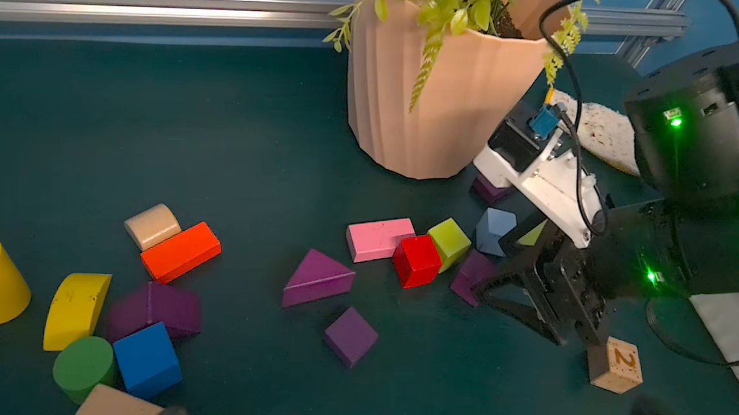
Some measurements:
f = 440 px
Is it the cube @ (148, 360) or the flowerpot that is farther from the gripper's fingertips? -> The flowerpot
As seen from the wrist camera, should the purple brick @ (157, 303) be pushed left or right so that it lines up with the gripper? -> Right
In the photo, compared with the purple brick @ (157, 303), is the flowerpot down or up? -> Up
